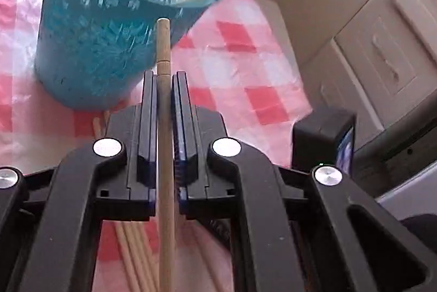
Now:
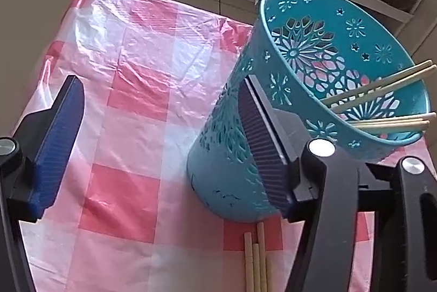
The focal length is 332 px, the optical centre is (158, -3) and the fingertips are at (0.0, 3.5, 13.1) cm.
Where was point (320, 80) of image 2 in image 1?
out of view
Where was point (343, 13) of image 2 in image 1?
out of view
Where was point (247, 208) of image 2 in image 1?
[83, 90]
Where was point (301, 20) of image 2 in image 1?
out of view
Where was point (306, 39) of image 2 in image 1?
out of view
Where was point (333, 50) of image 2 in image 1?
out of view
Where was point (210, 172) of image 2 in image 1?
[47, 62]
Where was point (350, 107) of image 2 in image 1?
out of view
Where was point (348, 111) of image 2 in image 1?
out of view
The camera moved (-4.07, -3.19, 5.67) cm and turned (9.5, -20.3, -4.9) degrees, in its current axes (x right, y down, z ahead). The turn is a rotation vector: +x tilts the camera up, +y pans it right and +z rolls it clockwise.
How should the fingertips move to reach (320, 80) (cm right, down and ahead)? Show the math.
Same point in image 1: out of view, so can't triangulate
Depth by eye: about 23.7 cm
Right of the camera: about 13.0 cm
Down from the camera: about 6.6 cm
From the fingertips = (right, down, depth) - fingertips = (13.0, 6.6, 23.7) - (0.0, 3.5, 13.1) = (13.0, 3.1, 10.6) cm
Would closing now pinch that exact spot? no
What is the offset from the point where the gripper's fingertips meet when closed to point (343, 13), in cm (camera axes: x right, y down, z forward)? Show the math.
Same point in image 1: out of view, so can't triangulate
Depth by eye: about 22.2 cm
Right of the camera: about 13.9 cm
Down from the camera: about 1.2 cm
From the fingertips = (right, down, depth) - fingertips = (13.9, 1.2, 22.2) - (0.0, 3.5, 13.1) = (13.9, -2.3, 9.1) cm
Would closing now pinch that exact spot? no
